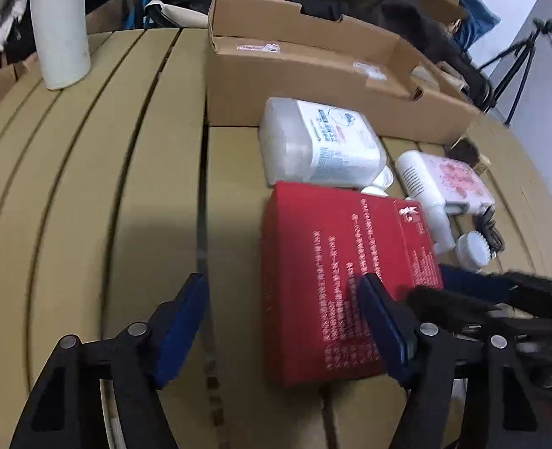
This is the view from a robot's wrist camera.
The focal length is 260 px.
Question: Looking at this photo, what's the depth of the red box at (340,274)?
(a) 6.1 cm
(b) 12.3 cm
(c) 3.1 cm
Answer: (b)

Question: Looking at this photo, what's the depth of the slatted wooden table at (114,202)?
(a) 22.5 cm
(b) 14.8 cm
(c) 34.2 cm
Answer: (b)

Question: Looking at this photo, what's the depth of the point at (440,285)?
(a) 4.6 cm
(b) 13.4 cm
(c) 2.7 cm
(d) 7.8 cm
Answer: (b)

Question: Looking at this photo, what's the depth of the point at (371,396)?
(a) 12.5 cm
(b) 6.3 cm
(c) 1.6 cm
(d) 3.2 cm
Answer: (a)

